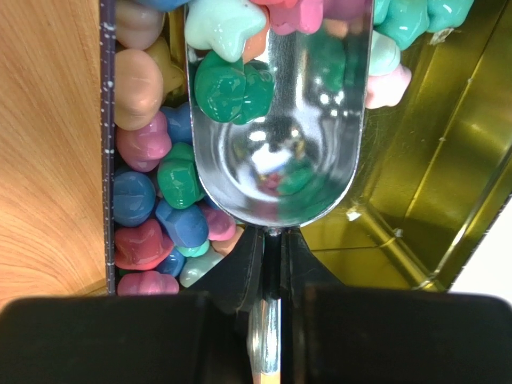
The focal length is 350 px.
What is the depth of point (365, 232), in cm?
22.7
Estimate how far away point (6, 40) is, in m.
0.102
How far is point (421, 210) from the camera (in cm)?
20.7
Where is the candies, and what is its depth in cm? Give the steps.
Pixel: (148, 144)
Endpoints: (120, 154), (168, 135)
Span in pixels = √((168 - 120)² + (154 - 135)²) = 52 px
Actual span ≈ 2.0 cm
Depth = focal length × actual span / span in pixels = 350 × 2.0 / 52 = 13.5 cm
